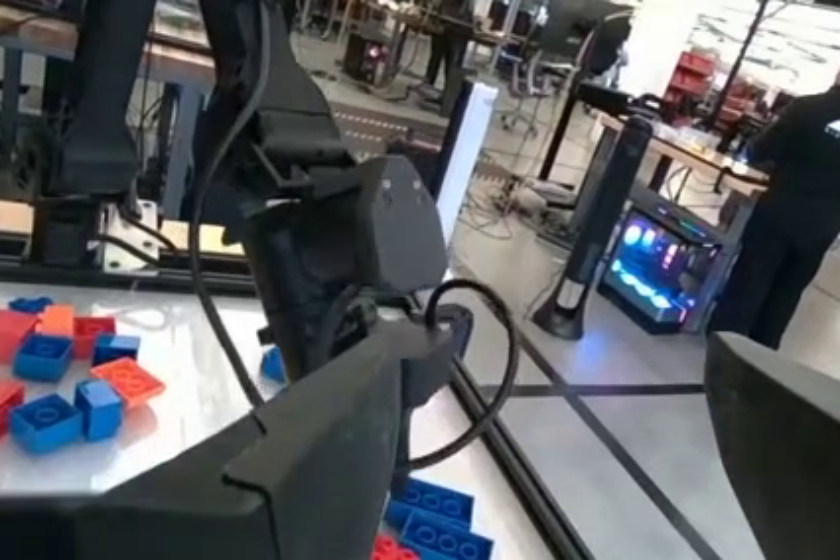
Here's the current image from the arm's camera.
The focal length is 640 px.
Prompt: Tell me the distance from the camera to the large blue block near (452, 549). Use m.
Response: I'd say 0.449m.

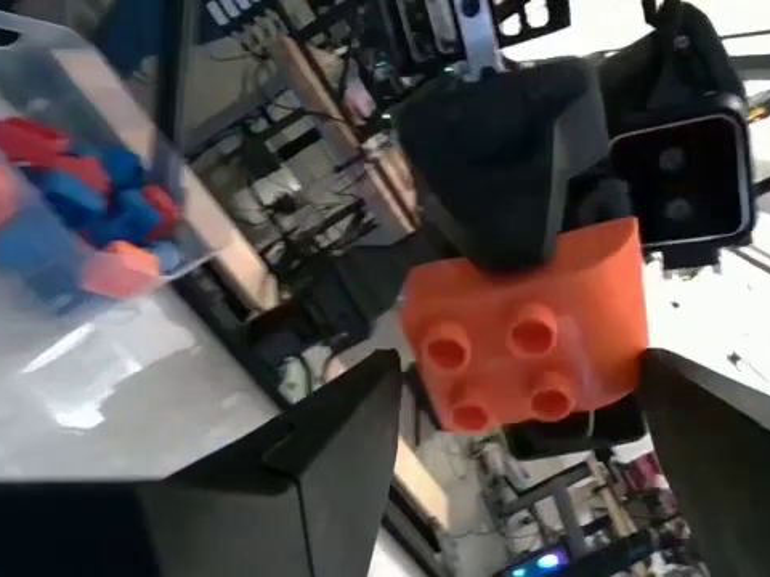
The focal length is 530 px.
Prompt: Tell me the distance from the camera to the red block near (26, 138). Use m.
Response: I'd say 0.338m.

